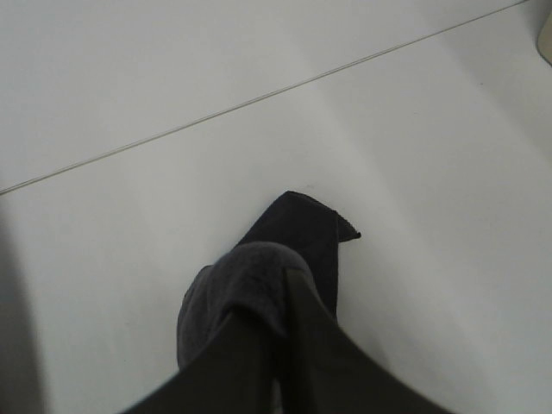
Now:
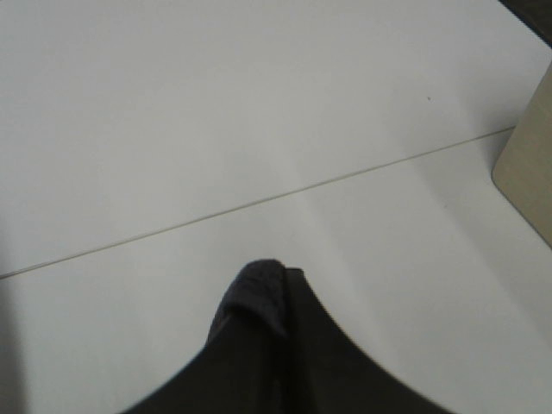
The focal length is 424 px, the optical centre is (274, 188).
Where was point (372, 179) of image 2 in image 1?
[394, 61]
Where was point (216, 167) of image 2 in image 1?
[212, 63]
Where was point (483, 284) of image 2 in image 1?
[526, 168]
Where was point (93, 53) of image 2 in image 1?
out of view
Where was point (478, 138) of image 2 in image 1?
[520, 3]
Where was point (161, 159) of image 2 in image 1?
[150, 58]
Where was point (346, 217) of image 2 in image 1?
[365, 107]
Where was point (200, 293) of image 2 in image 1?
[206, 200]
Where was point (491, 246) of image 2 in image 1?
[535, 125]
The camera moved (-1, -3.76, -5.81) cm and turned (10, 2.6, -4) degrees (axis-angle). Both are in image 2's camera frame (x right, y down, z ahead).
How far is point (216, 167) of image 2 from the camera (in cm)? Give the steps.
Same point in image 1: (212, 63)
Lens distortion: small
Corrected for the turn = (212, 63) rotated by (-10, -2.6, 4) degrees = (201, 135)
Parallax in y = 135 - 167 = -32 px
Pixels from centre = 135 - 188 = -53 px
Depth = (focal length × move down - pixels from centre × move ahead) / parallax = (424 × (-3.76) - (-53) × (-5.81)) / (-32) = (-1594.24 - 307.93) / (-32) = -1902.17 / (-32) = 59.4 cm
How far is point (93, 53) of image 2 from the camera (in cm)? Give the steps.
Same point in image 1: out of view, so can't triangulate
Depth by eye ≈ 73.9 cm
